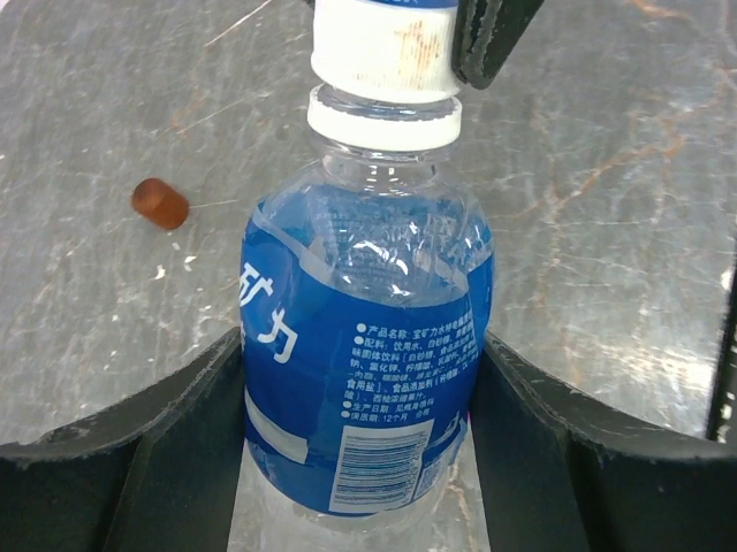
By how much does the camera's distance to point (227, 40) exceed its distance to point (175, 437)? (in inches) Answer in JSON.
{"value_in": 13.4}
If you measured straight from point (225, 236) to point (508, 352) with a ruler, what would you get? (in inches) Answer in JSON.
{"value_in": 10.9}
Looking from the camera, how much further away is point (639, 290) than point (508, 352)? (in inches) Answer in JSON.
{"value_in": 6.0}
